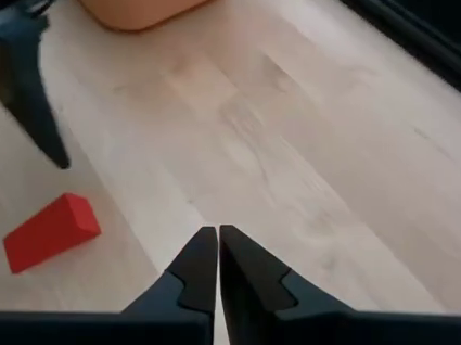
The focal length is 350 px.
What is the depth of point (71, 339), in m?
0.035
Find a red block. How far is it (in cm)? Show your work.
Position in the image: (63, 226)
Edges: (5, 250), (91, 209)
Size in the image = sqrt((91 - 5)^2 + (250 - 209)^2) = 95 px
True size ≈ 6.6 cm
Distance = focal length * true size / size in the image = 350 * 6.6 / 95 = 24.3 cm
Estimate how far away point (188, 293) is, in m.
0.063
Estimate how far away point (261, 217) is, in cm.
25.2
